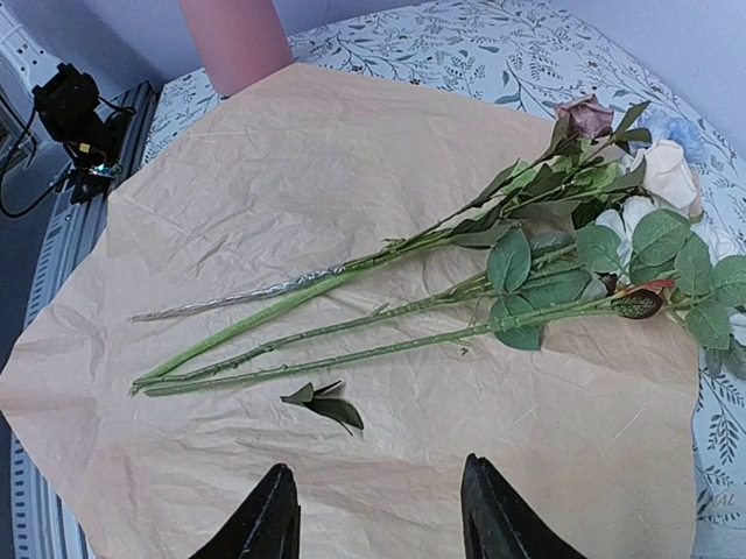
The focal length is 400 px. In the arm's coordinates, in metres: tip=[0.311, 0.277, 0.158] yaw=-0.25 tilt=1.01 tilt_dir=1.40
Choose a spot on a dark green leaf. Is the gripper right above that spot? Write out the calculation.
Dark green leaf: at (708, 323)
Where the gripper would land: (409, 490)
Offset right in the picture ≈ 0.208 m
Offset up in the picture ≈ 0.070 m
Picture right, in the arm's axes = (cos(yaw), sin(yaw)) = (cos(-0.25), sin(-0.25)) = (0.969, -0.247)
Picture up, in the arm's axes = (-sin(yaw), cos(yaw)) = (0.247, 0.969)
Move = offset right × picture right + offset up × picture up = 0.208 × (0.969, -0.247) + 0.070 × (0.247, 0.969) = (0.219, 0.016) m
New position = tip + move = (0.311, 0.277) + (0.219, 0.016) = (0.530, 0.293) m
Length of the move = √(0.219² + 0.016²) = 0.220 m
Lined up (within 0.02 m)? 0.220 ≥ 0.02, so no
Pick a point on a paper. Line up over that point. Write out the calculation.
Paper: at (322, 163)
Where the gripper would land: (409, 490)
Offset right in the picture ≈ -0.066 m
Offset up in the picture ≈ 0.279 m
Picture right, in the arm's axes = (cos(yaw), sin(yaw)) = (cos(-0.25), sin(-0.25)) = (0.969, -0.247)
Picture up, in the arm's axes = (-sin(yaw), cos(yaw)) = (0.247, 0.969)
Move = offset right × picture right + offset up × picture up = -0.066 × (0.969, -0.247) + 0.279 × (0.247, 0.969) = (0.005, 0.287) m
New position = tip + move = (0.311, 0.277) + (0.005, 0.287) = (0.316, 0.564) m
Length of the move = √(0.005² + 0.287²) = 0.287 m
Lined up already (within 0.02 m)? 0.287 ≥ 0.02, so no
